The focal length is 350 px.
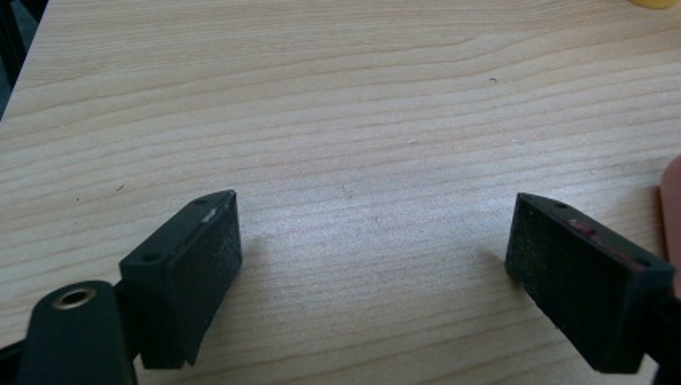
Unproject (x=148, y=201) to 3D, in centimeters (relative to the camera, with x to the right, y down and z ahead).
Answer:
(-6.1, 0.3, 11.1)

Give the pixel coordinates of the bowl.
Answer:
(657, 2)

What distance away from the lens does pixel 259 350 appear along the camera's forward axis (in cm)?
9.1

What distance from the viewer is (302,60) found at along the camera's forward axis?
5.59 inches

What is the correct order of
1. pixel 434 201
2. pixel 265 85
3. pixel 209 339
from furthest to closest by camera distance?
pixel 265 85, pixel 434 201, pixel 209 339

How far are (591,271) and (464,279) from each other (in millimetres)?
38

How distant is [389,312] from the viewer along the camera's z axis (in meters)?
0.096

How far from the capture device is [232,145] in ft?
0.399

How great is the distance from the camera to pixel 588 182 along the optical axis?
0.116 metres

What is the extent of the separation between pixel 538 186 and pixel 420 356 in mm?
68

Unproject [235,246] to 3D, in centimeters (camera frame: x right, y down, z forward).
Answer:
(-2.7, 1.3, 8.8)

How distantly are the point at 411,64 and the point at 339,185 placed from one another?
0.209 feet

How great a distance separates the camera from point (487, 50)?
5.75 inches

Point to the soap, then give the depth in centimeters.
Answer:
(672, 206), 10.6 centimeters

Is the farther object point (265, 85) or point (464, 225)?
point (265, 85)

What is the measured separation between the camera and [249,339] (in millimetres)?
92

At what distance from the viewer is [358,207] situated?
0.110 m

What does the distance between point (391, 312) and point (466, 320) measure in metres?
0.021

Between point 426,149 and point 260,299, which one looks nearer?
point 260,299
